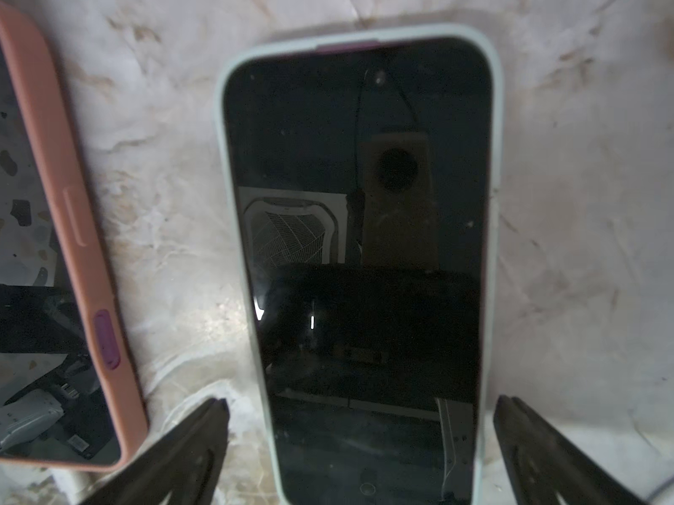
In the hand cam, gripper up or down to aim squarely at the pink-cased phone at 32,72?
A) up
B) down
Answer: A
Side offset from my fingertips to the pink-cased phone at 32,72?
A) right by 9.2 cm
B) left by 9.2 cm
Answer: B
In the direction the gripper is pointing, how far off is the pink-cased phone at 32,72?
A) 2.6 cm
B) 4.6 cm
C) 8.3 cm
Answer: A
